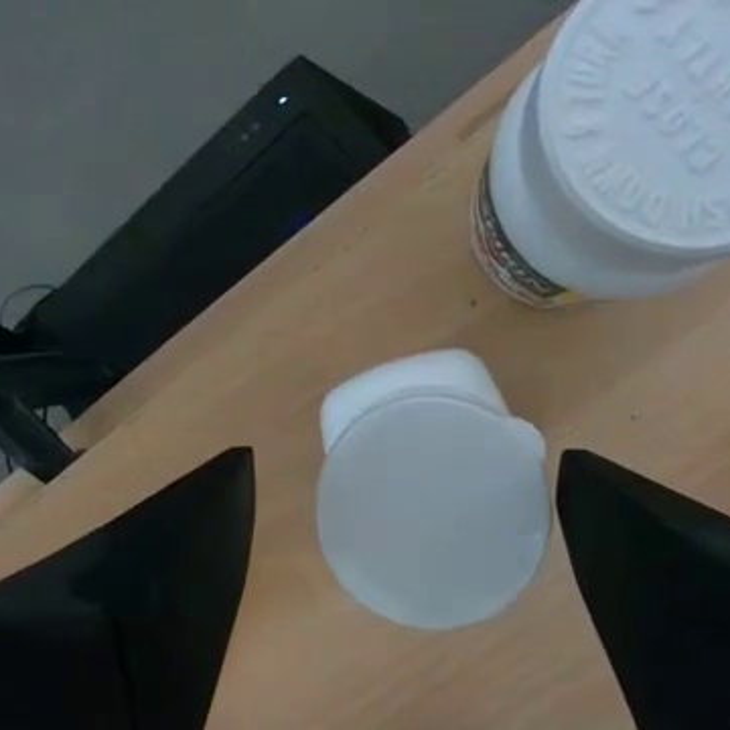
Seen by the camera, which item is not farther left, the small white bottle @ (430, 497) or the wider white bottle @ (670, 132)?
The wider white bottle
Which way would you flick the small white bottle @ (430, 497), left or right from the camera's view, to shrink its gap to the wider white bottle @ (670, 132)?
Right
